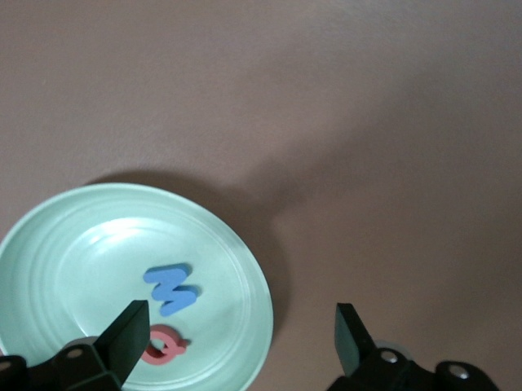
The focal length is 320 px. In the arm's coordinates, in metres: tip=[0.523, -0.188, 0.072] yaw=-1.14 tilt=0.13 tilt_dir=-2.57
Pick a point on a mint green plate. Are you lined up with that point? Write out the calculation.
Mint green plate: at (77, 257)
Spot straight below the gripper: (247, 270)
Gap right in the picture ~ -0.127 m
Gap up in the picture ~ 0.007 m
Picture right, in the arm's axes = (cos(yaw), sin(yaw)) = (cos(-1.14), sin(-1.14)) = (0.418, -0.909)
Picture up, in the arm's axes = (-sin(yaw), cos(yaw)) = (0.909, 0.418)
Move = gap right * picture right + gap up * picture up = -0.127 * (0.418, -0.909) + 0.007 * (0.909, 0.418) = (-0.047, 0.118) m
New position = tip + move = (0.523, -0.188) + (-0.047, 0.118) = (0.476, -0.070) m
Length of the move = sqrt((-0.047)**2 + 0.118**2) = 0.127 m
Lined up (within 0.02 m)? 0.127 >= 0.02, so no
